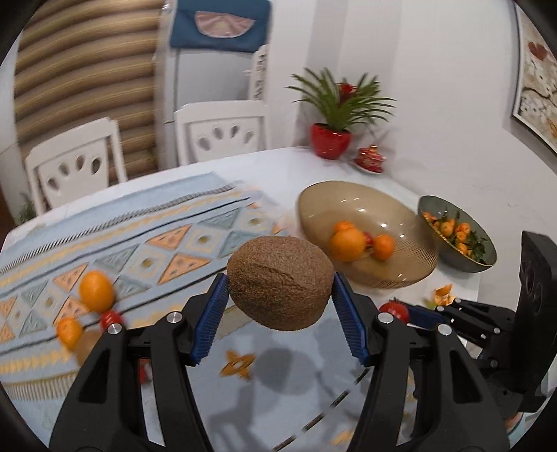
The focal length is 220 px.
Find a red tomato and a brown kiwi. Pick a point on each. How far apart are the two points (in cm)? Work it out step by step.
Red tomato: at (395, 308), depth ~ 14.5 cm
Brown kiwi: at (281, 278), depth ~ 10.1 cm
Gap across the image ~ 10.2 cm
Depth gap = 14.5 - 10.1 = 4.4 cm
Straight-line distance = sqrt(gap across the image**2 + depth gap**2) = sqrt(10.2**2 + 4.4**2) = 11.1 cm
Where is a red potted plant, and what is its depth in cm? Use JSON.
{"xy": [345, 105], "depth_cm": 60.9}
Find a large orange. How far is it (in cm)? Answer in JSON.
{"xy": [347, 245], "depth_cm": 32.5}
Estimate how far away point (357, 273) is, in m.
0.256
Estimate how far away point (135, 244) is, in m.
0.294
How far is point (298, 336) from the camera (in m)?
0.230
